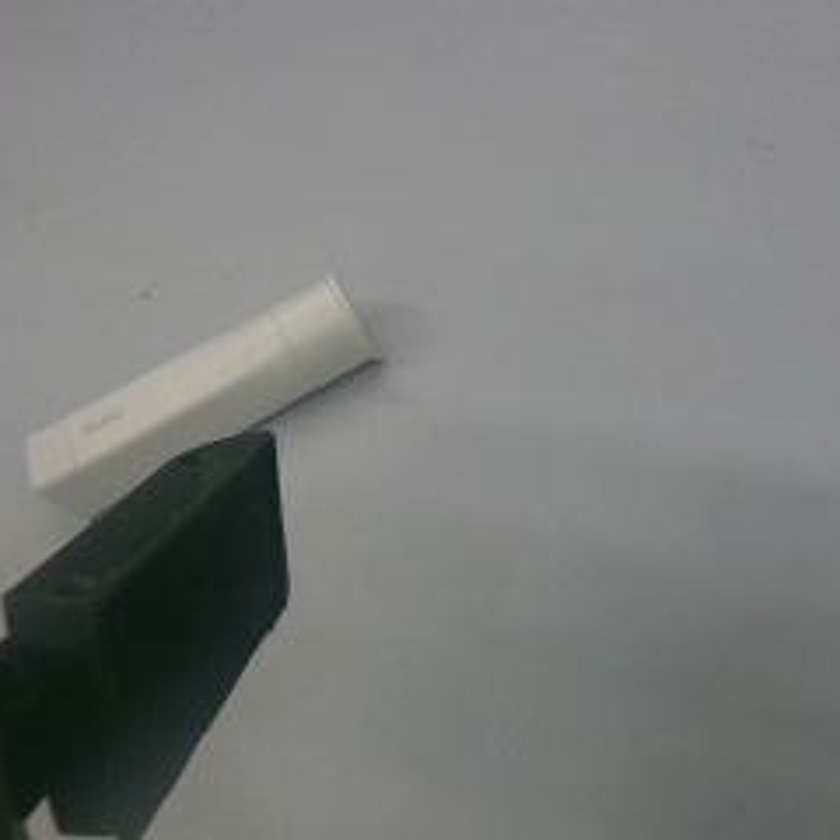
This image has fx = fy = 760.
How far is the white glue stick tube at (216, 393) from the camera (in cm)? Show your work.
True size ≈ 8.6 cm
Endpoints: (35, 489), (357, 319)
Apparent size = √((357 − 35)² + (489 − 319)²) = 364 px
Distance = focal length × true size / apparent size = 760 × 8.6 / 364 = 18.0 cm
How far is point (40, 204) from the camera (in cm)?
27.8
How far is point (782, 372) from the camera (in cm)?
18.5
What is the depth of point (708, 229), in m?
0.215
